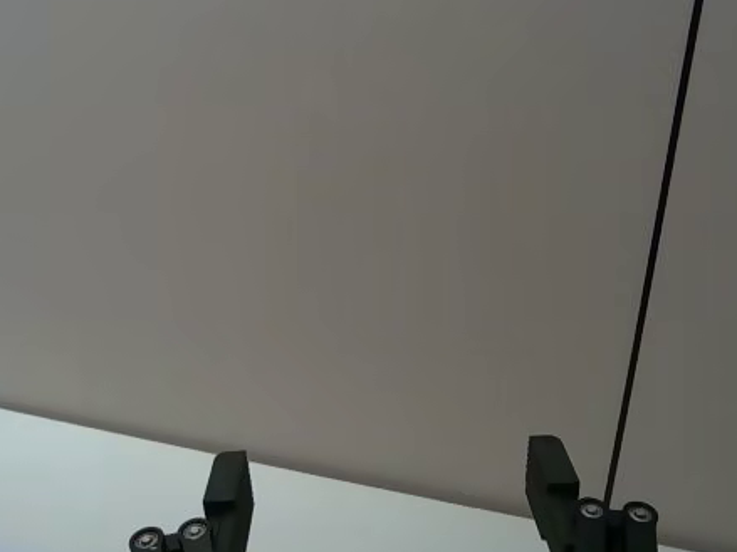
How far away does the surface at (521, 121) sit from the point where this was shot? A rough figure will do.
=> 39 cm
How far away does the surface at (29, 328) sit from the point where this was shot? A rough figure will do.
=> 53 cm
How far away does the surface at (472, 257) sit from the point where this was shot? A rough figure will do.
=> 43 cm
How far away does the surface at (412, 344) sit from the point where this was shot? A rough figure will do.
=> 46 cm
